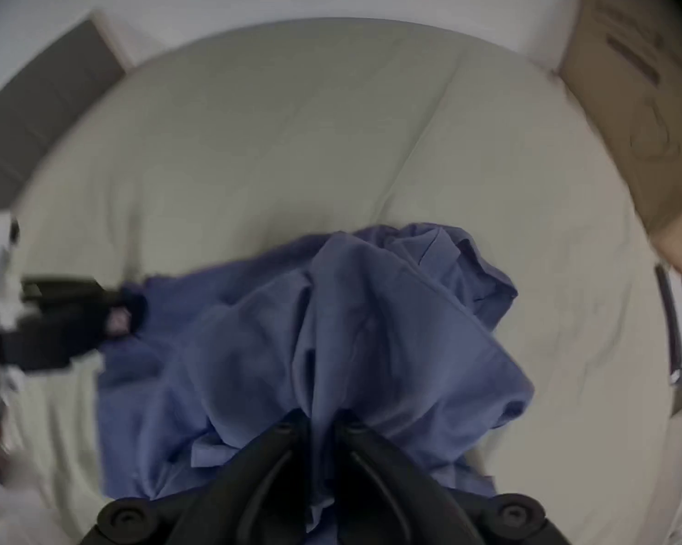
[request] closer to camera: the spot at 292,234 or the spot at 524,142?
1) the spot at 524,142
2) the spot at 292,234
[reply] 2)
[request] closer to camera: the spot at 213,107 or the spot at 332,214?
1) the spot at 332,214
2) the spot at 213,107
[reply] 1)
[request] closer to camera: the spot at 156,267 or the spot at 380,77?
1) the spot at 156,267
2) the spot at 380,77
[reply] 1)
